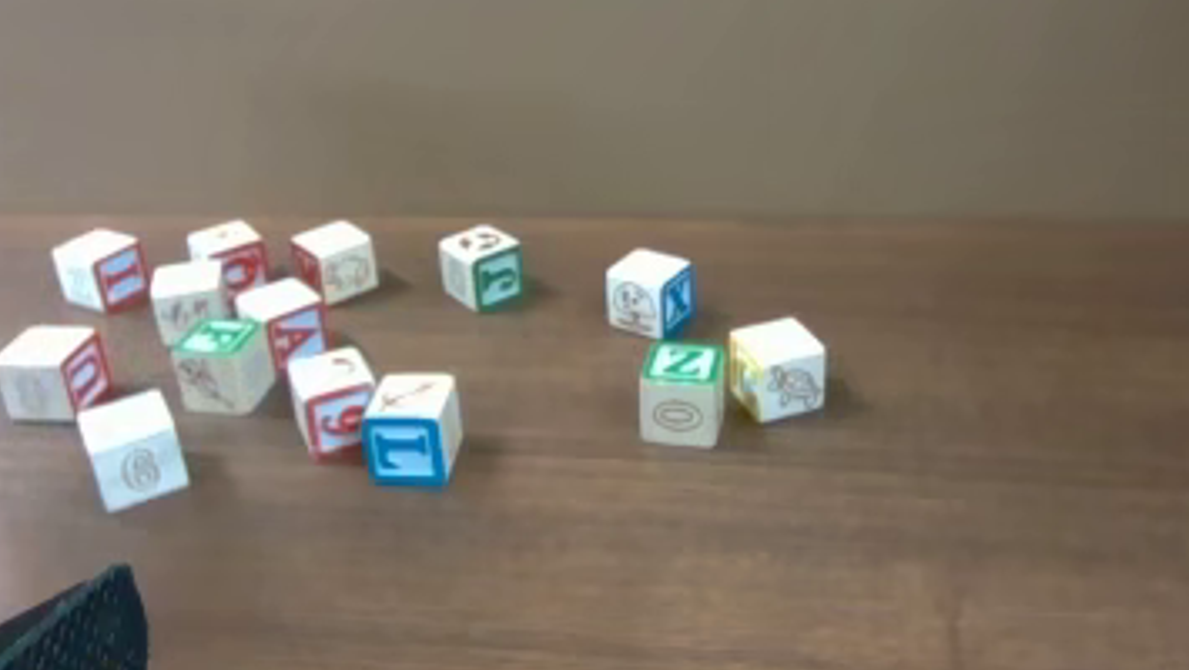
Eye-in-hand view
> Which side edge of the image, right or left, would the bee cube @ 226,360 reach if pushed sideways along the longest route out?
right
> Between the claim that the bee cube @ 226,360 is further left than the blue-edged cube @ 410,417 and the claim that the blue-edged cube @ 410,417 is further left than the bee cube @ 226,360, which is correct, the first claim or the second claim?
the first claim
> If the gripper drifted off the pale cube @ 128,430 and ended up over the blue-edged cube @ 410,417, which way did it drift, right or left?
right
